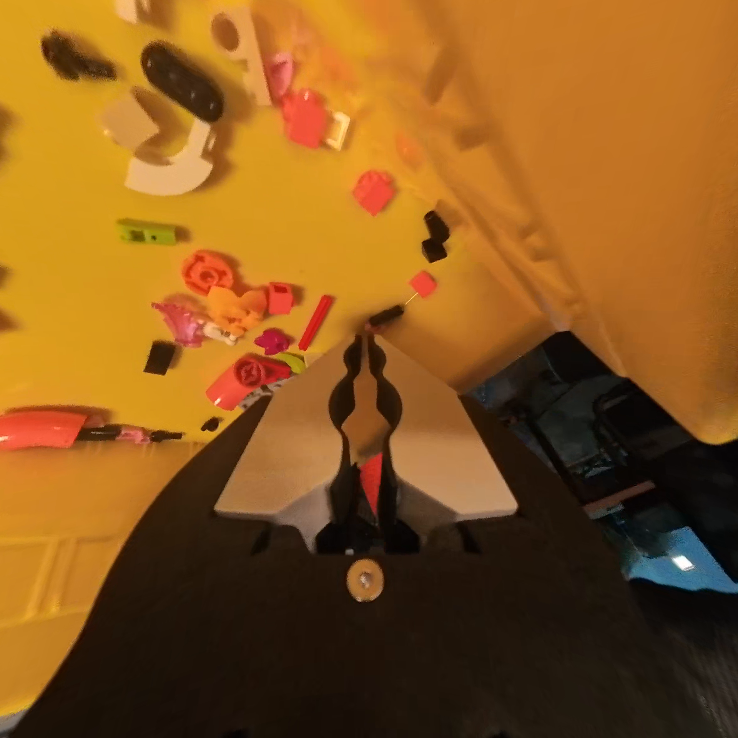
### Now determine: the spot at x=575, y=465 or the spot at x=223, y=370, which is farther from the camera? Answer in a sentence.
Between the spot at x=575, y=465 and the spot at x=223, y=370, the object deeper in the scene is the spot at x=575, y=465.

### What's the distance to the spot at x=352, y=330 from the camera position? Answer in a sentence.
The distance from the camera to the spot at x=352, y=330 is 15.2 cm.

### Depth reading at the spot at x=737, y=73? Answer in a sentence.
The distance between the lens and the spot at x=737, y=73 is 1.6 cm.

### How far is the spot at x=641, y=495 from me, looking through this camera? Answer in a sentence.
From the viewpoint of this photo, the spot at x=641, y=495 is 134.4 cm away.

### From where this photo was taken, how far away is the spot at x=341, y=222? Tell me briefly.
The scene depth at the spot at x=341, y=222 is 11.0 cm.

### Report the depth value at the spot at x=417, y=149. Answer in a sentence.
The z-distance from the camera to the spot at x=417, y=149 is 8.7 cm.

### Give the 3D distance separating the spot at x=223, y=370 and the spot at x=641, y=495. Answer in a sentence.
The straight-line distance between the spot at x=223, y=370 and the spot at x=641, y=495 is 181.6 cm.

